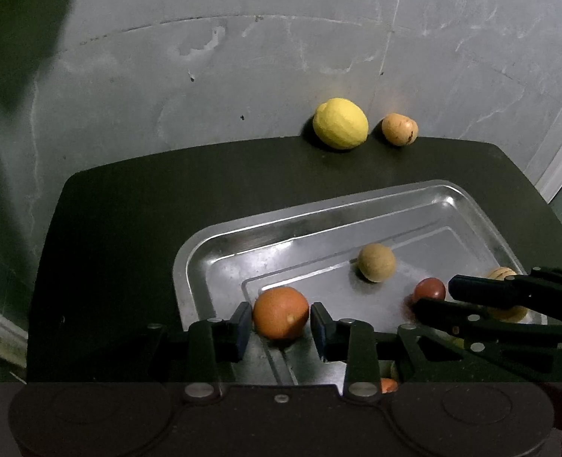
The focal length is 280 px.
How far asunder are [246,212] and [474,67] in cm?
37.5

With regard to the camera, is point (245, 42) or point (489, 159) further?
point (489, 159)

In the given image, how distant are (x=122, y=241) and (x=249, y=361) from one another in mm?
139

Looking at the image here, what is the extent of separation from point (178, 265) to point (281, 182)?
0.427 feet

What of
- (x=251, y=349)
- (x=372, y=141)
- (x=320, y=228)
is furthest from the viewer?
(x=372, y=141)

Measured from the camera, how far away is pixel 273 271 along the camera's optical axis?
0.659 feet

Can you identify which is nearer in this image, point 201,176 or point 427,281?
point 427,281

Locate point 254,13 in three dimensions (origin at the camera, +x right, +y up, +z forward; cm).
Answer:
(-2.4, 19.3, 19.6)

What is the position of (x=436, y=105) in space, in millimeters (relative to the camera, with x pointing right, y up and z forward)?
(216, 176, 323)

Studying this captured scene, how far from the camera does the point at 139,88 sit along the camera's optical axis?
0.721 feet

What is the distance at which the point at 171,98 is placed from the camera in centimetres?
23.9

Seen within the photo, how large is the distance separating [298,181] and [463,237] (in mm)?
179

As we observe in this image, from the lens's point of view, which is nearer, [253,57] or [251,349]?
[251,349]

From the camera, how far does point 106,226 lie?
212 millimetres

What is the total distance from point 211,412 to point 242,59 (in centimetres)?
27.0

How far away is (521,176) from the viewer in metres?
0.37

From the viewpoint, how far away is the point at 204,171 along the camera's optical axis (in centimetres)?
26.5

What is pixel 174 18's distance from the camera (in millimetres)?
179

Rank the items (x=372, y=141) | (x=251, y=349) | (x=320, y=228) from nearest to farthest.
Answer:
(x=251, y=349) → (x=320, y=228) → (x=372, y=141)

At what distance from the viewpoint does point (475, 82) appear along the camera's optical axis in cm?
29.8

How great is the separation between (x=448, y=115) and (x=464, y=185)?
4.66 inches

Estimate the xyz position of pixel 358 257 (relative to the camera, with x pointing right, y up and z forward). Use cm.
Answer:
(5.7, -2.1, 20.2)

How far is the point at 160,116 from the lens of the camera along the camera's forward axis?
0.821 ft
